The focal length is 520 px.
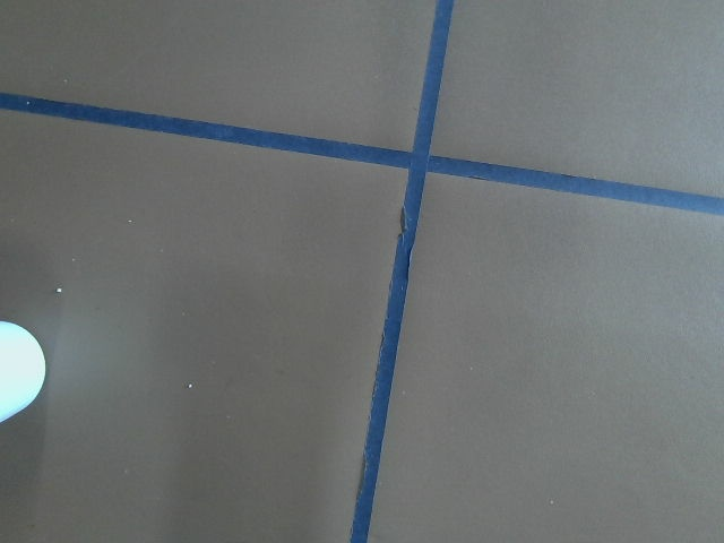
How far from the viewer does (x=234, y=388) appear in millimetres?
316

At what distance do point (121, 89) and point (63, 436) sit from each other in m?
0.215

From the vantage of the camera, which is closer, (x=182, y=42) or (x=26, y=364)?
(x=26, y=364)

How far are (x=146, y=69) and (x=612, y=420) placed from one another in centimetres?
35.2

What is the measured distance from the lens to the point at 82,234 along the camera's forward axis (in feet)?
1.050

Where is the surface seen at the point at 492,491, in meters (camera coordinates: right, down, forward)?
(0.077, 0.132, 0.311)

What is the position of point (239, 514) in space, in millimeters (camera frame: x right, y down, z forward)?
(-75, 147, 315)

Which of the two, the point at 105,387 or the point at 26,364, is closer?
the point at 26,364

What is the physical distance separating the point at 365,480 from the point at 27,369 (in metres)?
0.206

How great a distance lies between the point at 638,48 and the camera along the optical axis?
31.1cm

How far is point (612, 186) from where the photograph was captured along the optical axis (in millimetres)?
311

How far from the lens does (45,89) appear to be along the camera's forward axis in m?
0.322

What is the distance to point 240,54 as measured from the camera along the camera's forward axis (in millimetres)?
319

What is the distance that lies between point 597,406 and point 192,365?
24.3 centimetres

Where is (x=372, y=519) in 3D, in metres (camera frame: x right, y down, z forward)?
(0.006, 0.150, 0.313)

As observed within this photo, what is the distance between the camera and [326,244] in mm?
316

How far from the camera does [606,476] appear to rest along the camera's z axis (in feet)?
1.015

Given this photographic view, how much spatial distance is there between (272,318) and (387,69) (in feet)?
0.544

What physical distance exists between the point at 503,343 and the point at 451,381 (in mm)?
39

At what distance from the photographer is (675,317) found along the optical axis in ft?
1.014
